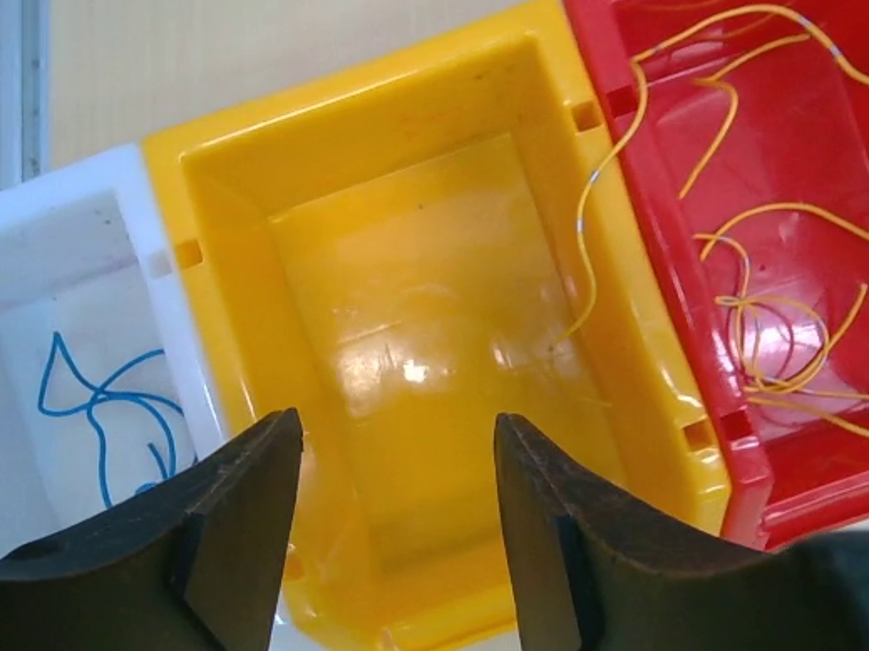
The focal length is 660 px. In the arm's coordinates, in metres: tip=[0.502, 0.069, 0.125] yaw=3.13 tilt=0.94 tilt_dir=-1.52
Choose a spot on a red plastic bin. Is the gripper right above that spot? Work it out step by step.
Red plastic bin: pixel (816, 138)
Where the gripper would land: (427, 408)
Gap right in the image ≈ 0.144 m
Gap up in the image ≈ 0.099 m
Image right, in the arm's axes = (cos(yaw), sin(yaw)) = (cos(3.13), sin(3.13)) = (-1.000, 0.012)
Image up, in the arm's axes = (-sin(yaw), cos(yaw)) = (-0.012, -1.000)
Move = gap right × image right + gap up × image up = 0.144 × (-1.000, 0.012) + 0.099 × (-0.012, -1.000) = (-0.145, -0.097) m
New position = tip + move = (0.502, 0.069) + (-0.145, -0.097) = (0.357, -0.028) m
Length of the move = √((-0.145)² + (-0.097)²) = 0.174 m
Lined up (within 0.02 m)? 0.174 ≥ 0.02, so no
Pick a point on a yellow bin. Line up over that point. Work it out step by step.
Yellow bin: pixel (370, 218)
Where the gripper would land: (427, 408)
Gap right in the image ≈ -0.021 m
Gap up in the image ≈ 0.072 m
Image right, in the arm's axes = (cos(yaw), sin(yaw)) = (cos(3.13), sin(3.13)) = (-1.000, 0.012)
Image up, in the arm's axes = (-sin(yaw), cos(yaw)) = (-0.012, -1.000)
Move = gap right × image right + gap up × image up = -0.021 × (-1.000, 0.012) + 0.072 × (-0.012, -1.000) = (0.020, -0.072) m
New position = tip + move = (0.502, 0.069) + (0.020, -0.072) = (0.522, -0.003) m
Length of the move = √(0.020² + (-0.072)²) = 0.075 m
Lined up before the move (within 0.02 m)? 0.075 ≥ 0.02, so no
